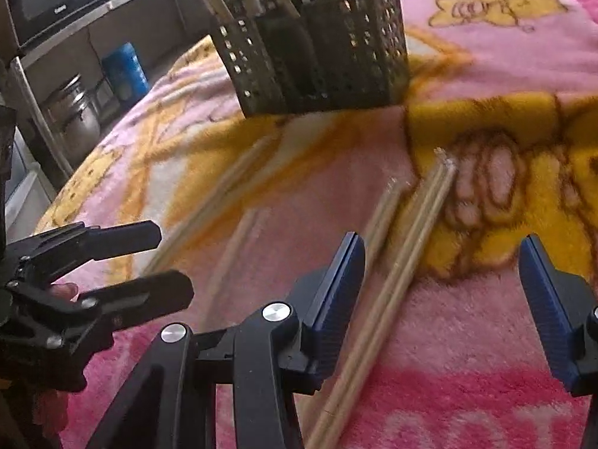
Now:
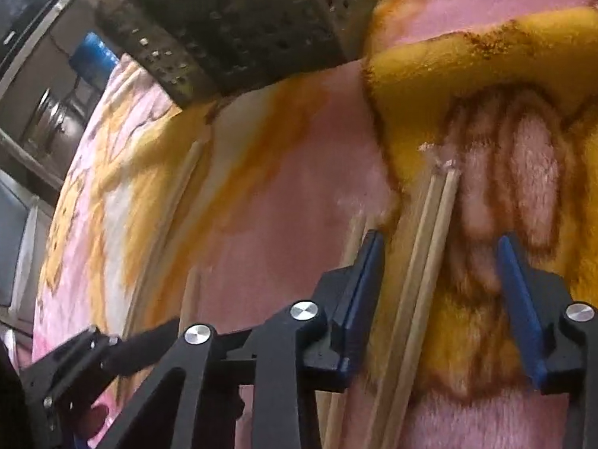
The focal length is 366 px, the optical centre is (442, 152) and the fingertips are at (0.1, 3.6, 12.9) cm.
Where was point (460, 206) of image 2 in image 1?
[455, 184]
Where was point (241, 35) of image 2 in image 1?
[323, 74]
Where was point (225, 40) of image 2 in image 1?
[310, 73]
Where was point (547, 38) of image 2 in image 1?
[518, 106]
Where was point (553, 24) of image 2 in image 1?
[523, 99]
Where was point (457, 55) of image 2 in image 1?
[464, 109]
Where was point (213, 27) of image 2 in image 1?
[304, 62]
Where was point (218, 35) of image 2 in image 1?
[306, 69]
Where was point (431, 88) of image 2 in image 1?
[446, 125]
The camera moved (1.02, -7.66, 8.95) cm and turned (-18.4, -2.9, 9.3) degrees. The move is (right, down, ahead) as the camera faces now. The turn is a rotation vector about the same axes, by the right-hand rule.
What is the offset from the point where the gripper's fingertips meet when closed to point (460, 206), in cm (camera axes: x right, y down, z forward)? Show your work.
Same point in image 1: (455, 184)
Lens distortion: small
With the camera's turn undone = (455, 184) rotated by (18.4, 2.9, -9.3) degrees = (470, 61)
Disparity in y = 61 - 206 = -145 px
Pixels from centre = 61 - 152 = -91 px
Depth = (focal length × move down - pixels from centre × move ahead) / disparity = (366 × (-7.66) - (-91) × 8.95) / (-145) = (-2803.56 - (-814.45)) / (-145) = -1989.11 / (-145) = 13.7 cm
Right of the camera = (x - centre x) × depth / focal length = (460 - 442) × 13.7 / 366 = 0.7 cm
Down from the camera = (y - centre y) × depth / focal length = (206 - 152) × 13.7 / 366 = 2.0 cm
Offset = (right, down, depth) - fingertips = (0.7, 2.0, 13.7) - (0.1, 3.6, 12.9) = (0.6, -1.6, 0.8) cm
Is that point where the fingertips would close? maybe
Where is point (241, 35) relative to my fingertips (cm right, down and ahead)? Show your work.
Same point in image 1: (323, 74)
Lens distortion: too large to triangulate
Depth by eye ≈ 18.2 cm
Right of the camera ≈ -11.7 cm
Down from the camera ≈ -6.8 cm
Offset = (right, down, depth) - fingertips = (-11.7, -6.8, 18.2) - (0.1, 3.6, 12.9) = (-11.8, -10.4, 5.3) cm
Is that point where the fingertips would close? no
